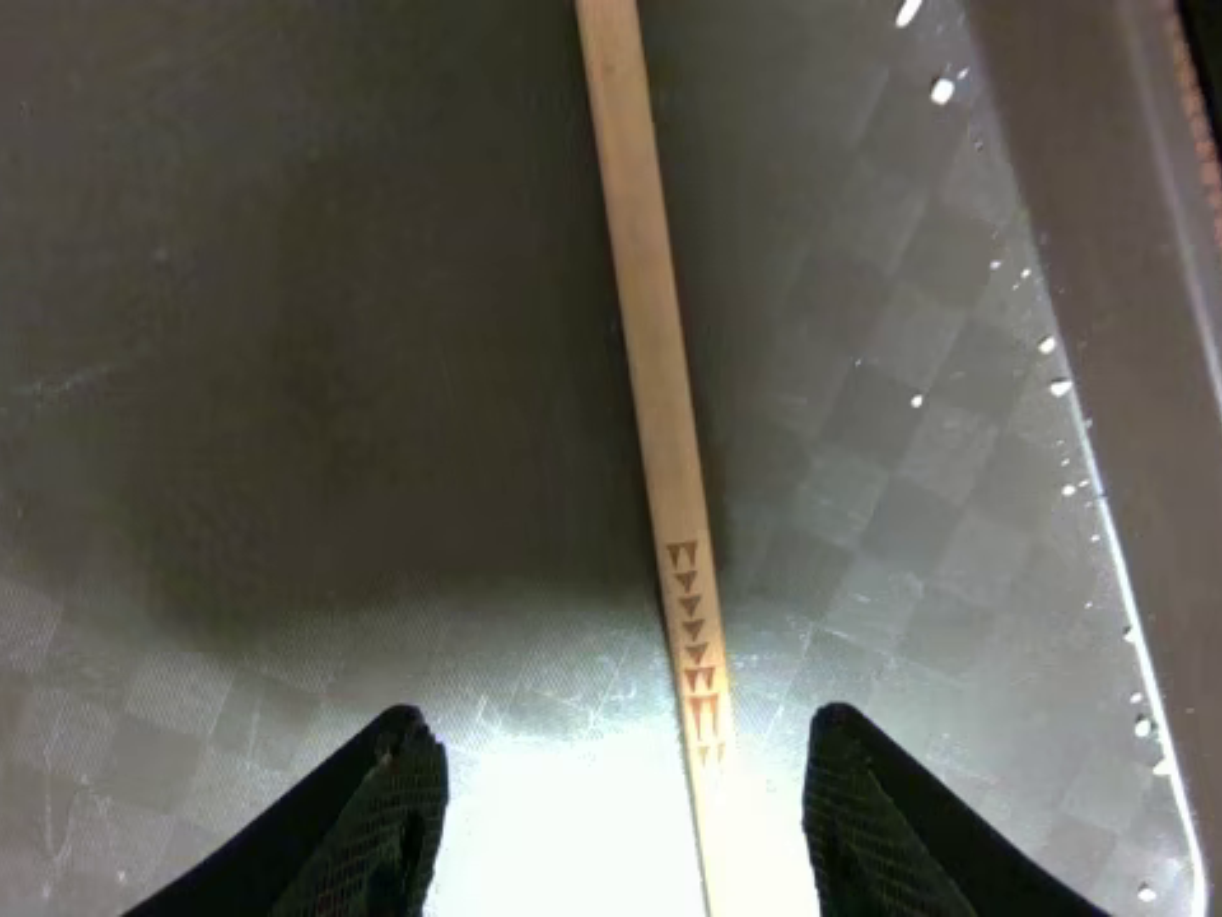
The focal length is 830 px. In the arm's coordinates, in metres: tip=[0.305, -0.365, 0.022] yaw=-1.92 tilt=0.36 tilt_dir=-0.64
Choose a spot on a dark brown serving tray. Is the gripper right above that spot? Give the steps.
Dark brown serving tray: pixel (171, 304)
Spot straight below the gripper: (585, 674)
Offset right in the picture ≈ -0.055 m
Offset up in the picture ≈ 0.052 m
Picture right, in the arm's axes = (cos(yaw), sin(yaw)) = (cos(-1.92), sin(-1.92)) = (-0.342, -0.940)
Picture up, in the arm's axes = (-sin(yaw), cos(yaw)) = (0.940, -0.342)
Move = offset right · picture right + offset up · picture up = -0.055 · (-0.342, -0.940) + 0.052 · (0.940, -0.342) = (0.068, 0.034) m
Target = tip + move = (0.305, -0.365) + (0.068, 0.034) = (0.373, -0.331) m
Length of the move = √(0.068² + 0.034²) = 0.076 m
Lined up (within 0.02 m)? 0.076 ≥ 0.02, so no
